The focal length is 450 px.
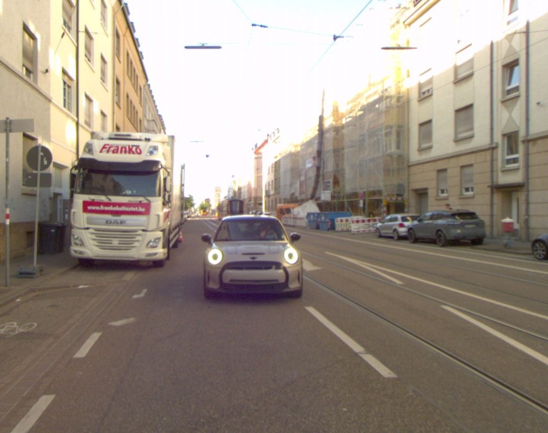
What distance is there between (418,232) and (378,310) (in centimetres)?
1669

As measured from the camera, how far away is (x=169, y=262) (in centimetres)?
1327

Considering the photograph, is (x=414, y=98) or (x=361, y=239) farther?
(x=414, y=98)

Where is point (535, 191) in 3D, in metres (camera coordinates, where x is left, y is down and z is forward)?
(-11.12, -1.08, 21.38)

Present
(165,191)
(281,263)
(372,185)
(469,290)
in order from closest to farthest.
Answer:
(281,263)
(469,290)
(165,191)
(372,185)

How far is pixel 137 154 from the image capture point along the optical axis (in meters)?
11.3

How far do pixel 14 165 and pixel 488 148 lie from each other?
859 inches

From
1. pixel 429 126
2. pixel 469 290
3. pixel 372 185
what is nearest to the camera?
pixel 469 290

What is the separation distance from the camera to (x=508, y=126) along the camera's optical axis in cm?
2313

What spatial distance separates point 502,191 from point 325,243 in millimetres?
8892

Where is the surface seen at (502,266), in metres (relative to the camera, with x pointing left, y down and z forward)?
(-6.48, 1.46, 14.15)

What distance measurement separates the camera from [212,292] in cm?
733

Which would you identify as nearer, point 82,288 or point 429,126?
point 82,288

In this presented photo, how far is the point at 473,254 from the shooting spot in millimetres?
18497

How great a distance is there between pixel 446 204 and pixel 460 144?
3595mm

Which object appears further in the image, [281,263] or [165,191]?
[165,191]

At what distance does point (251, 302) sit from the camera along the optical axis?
26.1 ft

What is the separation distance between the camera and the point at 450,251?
63.2 feet

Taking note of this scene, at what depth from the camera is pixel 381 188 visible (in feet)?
107

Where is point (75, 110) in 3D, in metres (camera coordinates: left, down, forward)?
(8.77, -4.65, 18.77)

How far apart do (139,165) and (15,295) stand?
453cm

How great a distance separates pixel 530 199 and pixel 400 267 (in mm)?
11479

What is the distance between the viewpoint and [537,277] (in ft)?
39.2
